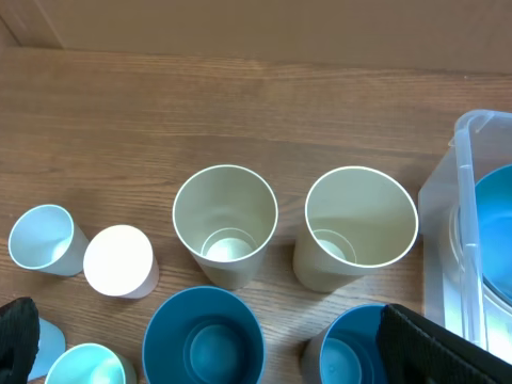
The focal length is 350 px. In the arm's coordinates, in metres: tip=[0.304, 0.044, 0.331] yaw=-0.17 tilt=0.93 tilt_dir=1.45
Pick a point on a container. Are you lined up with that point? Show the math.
Container: pixel (500, 139)
Where the gripper would land if it went straight down: (230, 356)
Gap right in the image ≈ 0.294 m
Gap up in the image ≈ 0.205 m
Image right, in the arm's axes = (cos(yaw), sin(yaw)) = (cos(-0.17), sin(-0.17)) = (0.986, -0.169)
Image up, in the arm's axes = (-sin(yaw), cos(yaw)) = (0.169, 0.986)
Move = gap right × image right + gap up × image up = 0.294 × (0.986, -0.169) + 0.205 × (0.169, 0.986) = (0.325, 0.152) m
New position = tip + move = (0.304, 0.044) + (0.325, 0.152) = (0.629, 0.196) m
Length of the move = √(0.325² + 0.152²) = 0.359 m
Lined up (within 0.02 m)? 0.359 ≥ 0.02, so no
